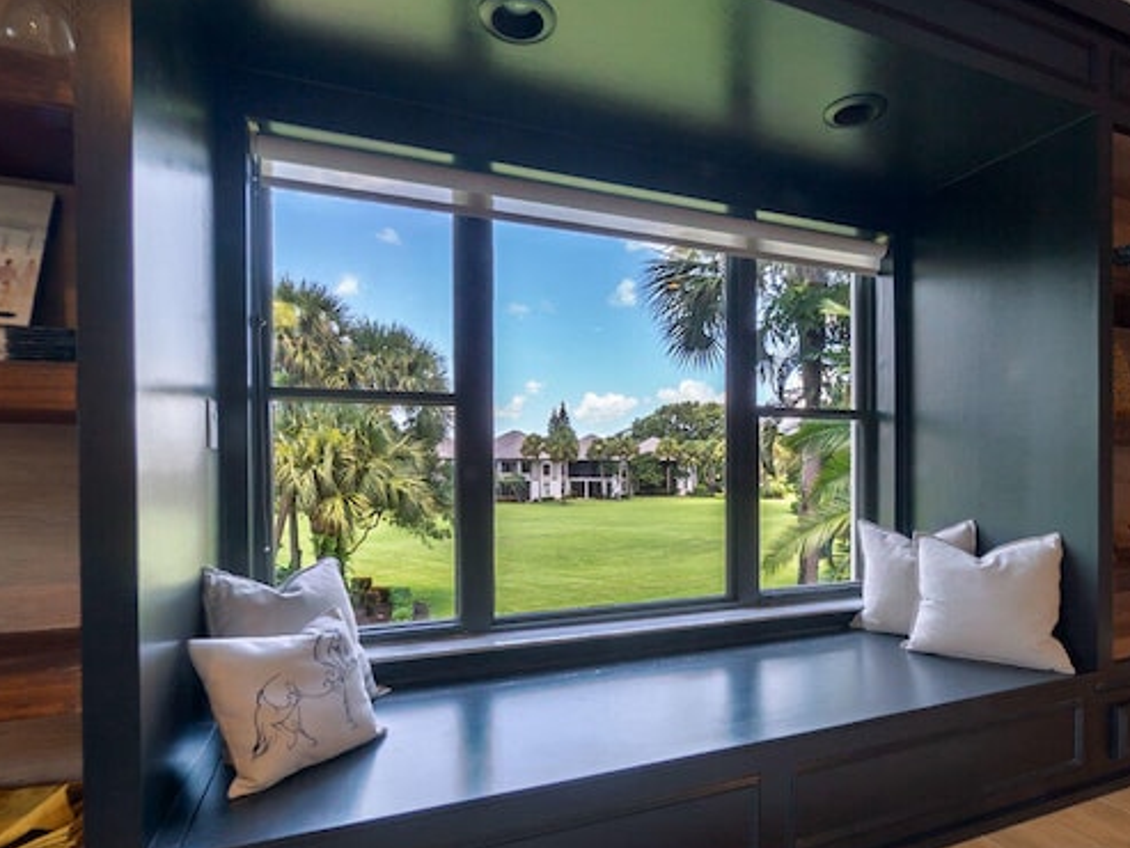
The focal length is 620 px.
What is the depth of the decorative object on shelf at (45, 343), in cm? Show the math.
Opposite edges: (5, 344), (77, 346)
Actual size ~ 11.8 cm
Size in pixels = sqrt((77 - 5)**2 + (346 - 344)**2) = 72 px
Depth = focal length * actual size / size in pixels = 620 * 11.8 / 72 = 101.6 cm
